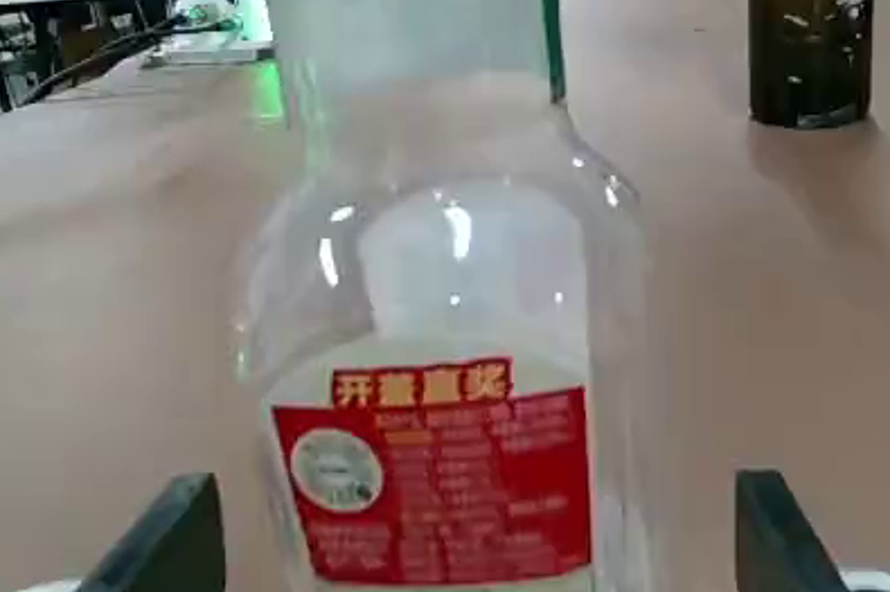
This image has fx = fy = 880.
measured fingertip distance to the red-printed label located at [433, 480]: 4.6 centimetres
